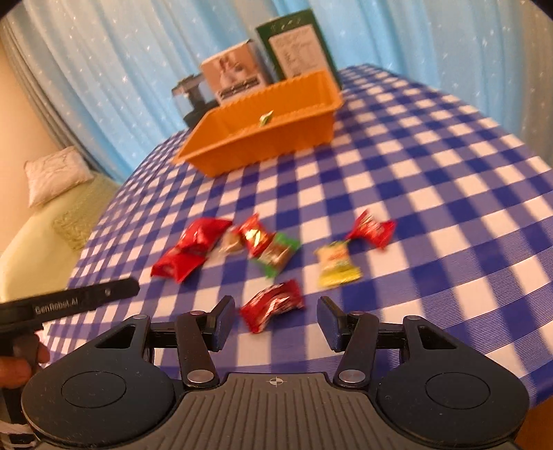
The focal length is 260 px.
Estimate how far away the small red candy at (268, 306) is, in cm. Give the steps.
Actual size ~ 4.9 cm
Edge pixels: (244, 321), (300, 289)
Size in the image = sqrt((300 - 244)**2 + (321 - 289)**2) = 64 px
Depth = focal length * actual size / size in the image = 260 * 4.9 / 64 = 19.9 cm
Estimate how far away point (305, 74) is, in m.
0.466
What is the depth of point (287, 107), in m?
0.465
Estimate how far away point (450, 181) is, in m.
0.212
